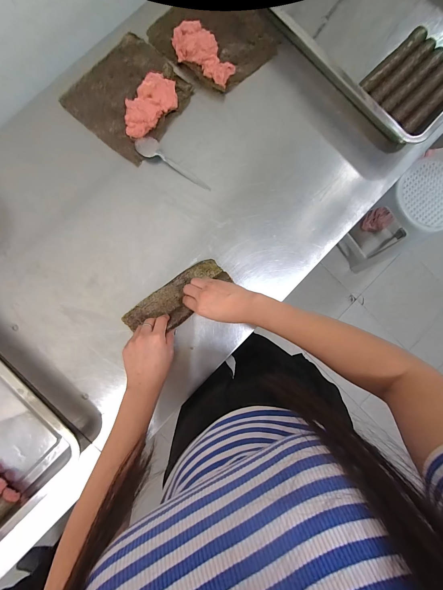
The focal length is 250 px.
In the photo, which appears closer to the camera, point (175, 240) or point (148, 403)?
point (148, 403)

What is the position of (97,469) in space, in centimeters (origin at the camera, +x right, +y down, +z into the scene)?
(-15.6, 22.0, 31.5)

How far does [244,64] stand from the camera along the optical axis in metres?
0.500

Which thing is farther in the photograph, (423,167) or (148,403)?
(423,167)

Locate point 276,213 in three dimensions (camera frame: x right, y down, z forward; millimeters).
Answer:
(109, -162, 500)

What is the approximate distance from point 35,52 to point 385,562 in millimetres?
787

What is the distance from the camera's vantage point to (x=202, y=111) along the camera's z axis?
49.2 cm

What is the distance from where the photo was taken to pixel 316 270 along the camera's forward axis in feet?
3.915

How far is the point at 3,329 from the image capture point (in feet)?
1.498

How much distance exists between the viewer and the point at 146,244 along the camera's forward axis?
1.558ft

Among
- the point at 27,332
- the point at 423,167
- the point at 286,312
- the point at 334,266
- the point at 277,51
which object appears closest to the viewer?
the point at 286,312

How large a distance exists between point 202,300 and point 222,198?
21.7cm

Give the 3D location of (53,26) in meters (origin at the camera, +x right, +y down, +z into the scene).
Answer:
(-0.302, -0.484, 0.452)

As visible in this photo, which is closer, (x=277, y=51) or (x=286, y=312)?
(x=286, y=312)

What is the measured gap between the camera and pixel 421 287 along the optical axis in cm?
144.6

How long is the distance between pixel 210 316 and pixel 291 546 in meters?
0.290

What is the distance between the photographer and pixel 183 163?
0.483m

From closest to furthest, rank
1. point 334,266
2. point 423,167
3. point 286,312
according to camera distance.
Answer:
point 286,312 → point 423,167 → point 334,266

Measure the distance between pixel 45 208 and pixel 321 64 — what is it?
0.609m

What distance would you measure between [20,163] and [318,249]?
576mm

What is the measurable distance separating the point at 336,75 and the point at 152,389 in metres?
0.680

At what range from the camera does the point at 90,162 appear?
0.472 m

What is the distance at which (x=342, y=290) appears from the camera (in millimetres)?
1327
